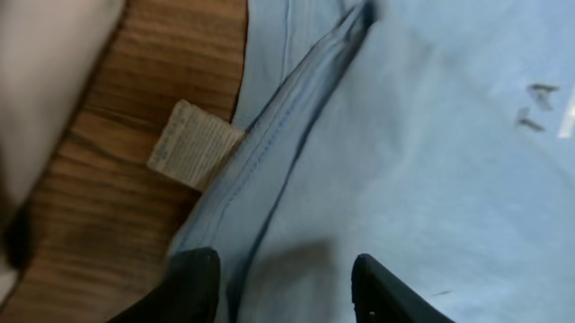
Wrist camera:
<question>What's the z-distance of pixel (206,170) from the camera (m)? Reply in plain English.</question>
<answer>Pixel (206,170) lies at roughly 0.108m from the camera.</answer>
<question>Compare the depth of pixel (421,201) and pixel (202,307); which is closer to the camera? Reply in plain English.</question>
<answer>Pixel (421,201) and pixel (202,307) differ in depth, and the closer of them is pixel (202,307).</answer>
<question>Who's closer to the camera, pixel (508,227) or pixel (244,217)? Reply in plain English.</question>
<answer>From the camera's viewpoint, the closer of pixel (508,227) and pixel (244,217) is pixel (244,217).</answer>
